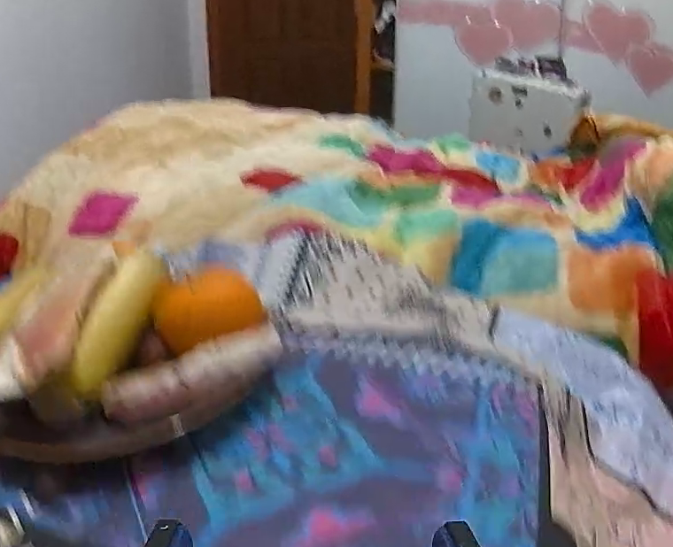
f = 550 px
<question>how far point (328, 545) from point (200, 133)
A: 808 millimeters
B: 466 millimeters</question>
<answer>A</answer>
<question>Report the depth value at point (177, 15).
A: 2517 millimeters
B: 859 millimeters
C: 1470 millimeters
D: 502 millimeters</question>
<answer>A</answer>
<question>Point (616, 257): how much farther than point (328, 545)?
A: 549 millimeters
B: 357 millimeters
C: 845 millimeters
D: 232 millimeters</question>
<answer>B</answer>
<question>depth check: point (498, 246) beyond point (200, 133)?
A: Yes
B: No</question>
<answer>B</answer>
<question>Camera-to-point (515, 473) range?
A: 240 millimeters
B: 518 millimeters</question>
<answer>A</answer>
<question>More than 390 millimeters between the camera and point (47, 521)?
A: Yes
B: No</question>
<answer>B</answer>
